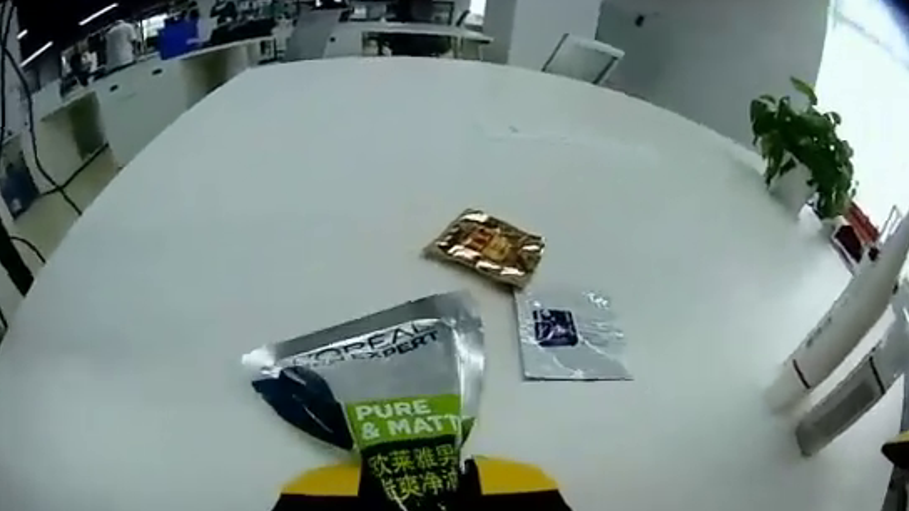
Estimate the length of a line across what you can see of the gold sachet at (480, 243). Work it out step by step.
Real size ≈ 6.3 cm
Edge pixels: (445, 229), (537, 266)
Size in pixels = √((537 - 445)² + (266 - 229)²) = 99 px
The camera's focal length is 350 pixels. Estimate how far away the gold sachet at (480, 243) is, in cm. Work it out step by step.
Depth = focal length × real size / size in pixels = 350 × 6.3 / 99 = 22.3 cm
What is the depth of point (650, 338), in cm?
17.7
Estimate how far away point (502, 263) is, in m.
0.207
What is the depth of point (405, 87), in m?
0.497
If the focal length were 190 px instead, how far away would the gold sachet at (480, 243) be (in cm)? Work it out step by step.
Depth = focal length × real size / size in pixels = 190 × 6.3 / 99 = 12.1 cm
